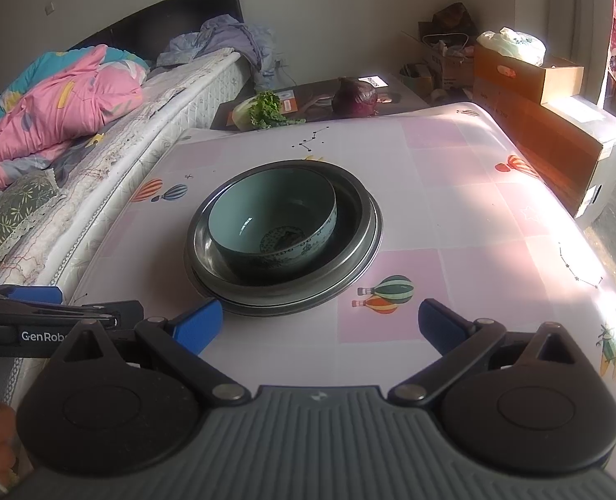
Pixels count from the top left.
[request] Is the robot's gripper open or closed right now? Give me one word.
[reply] Open
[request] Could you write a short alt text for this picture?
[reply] A robot gripper reaches toward a greenish bowl nested in metal bowls on a patterned tablecloth, with a bed to the left.
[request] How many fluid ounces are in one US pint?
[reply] One US pint contains 16 US fluid ounces.
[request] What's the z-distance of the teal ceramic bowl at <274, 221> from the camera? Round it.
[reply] Around 0.32 metres
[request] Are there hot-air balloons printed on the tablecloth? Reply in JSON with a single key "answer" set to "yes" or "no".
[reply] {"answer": "yes"}
